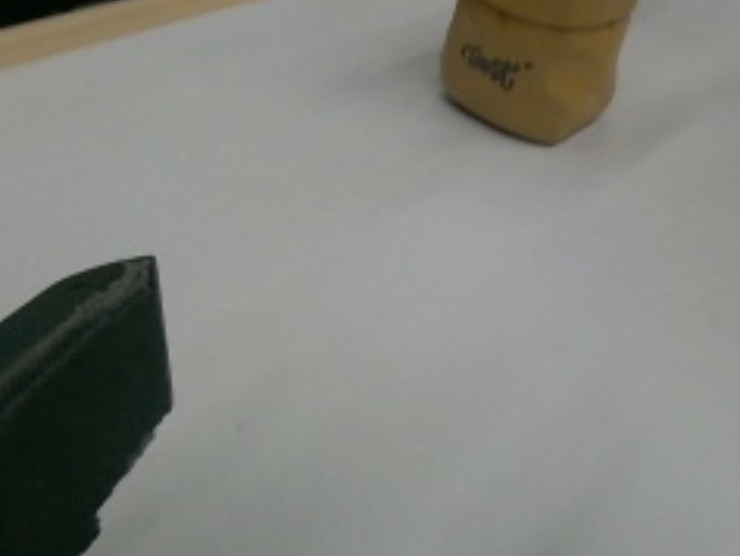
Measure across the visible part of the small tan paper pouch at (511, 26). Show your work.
True size ≈ 7.7 cm
Edge pixels: (453, 12), (616, 53)
Size in pixels = sqrt((616 - 453)^2 + (53 - 12)^2) = 168 px
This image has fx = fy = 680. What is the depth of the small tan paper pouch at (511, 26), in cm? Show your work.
Depth = focal length * true size / size in pixels = 680 * 7.7 / 168 = 31.2 cm
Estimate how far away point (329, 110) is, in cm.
33.1
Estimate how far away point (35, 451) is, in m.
0.061
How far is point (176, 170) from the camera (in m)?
0.285
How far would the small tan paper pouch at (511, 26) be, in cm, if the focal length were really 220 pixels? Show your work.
Depth = focal length * true size / size in pixels = 220 * 7.7 / 168 = 10.1 cm
